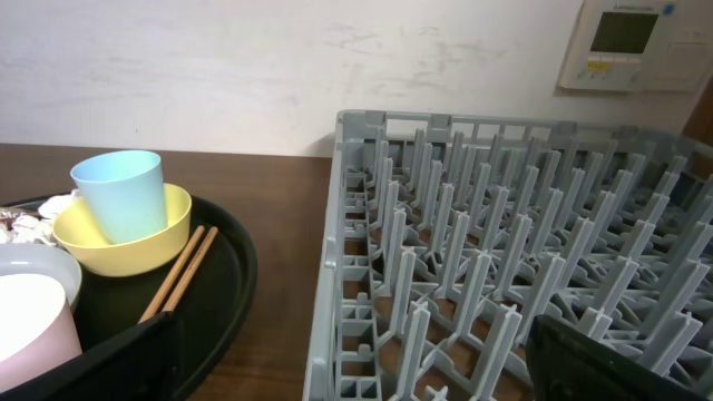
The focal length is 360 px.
Would a sideways shift to the camera's right take the gripper away from or toward the pink cup located at <26, 310>?
Away from.
If the pink cup located at <26, 310> switched sides relative to the gripper, would it end up on the camera's right?
Yes.
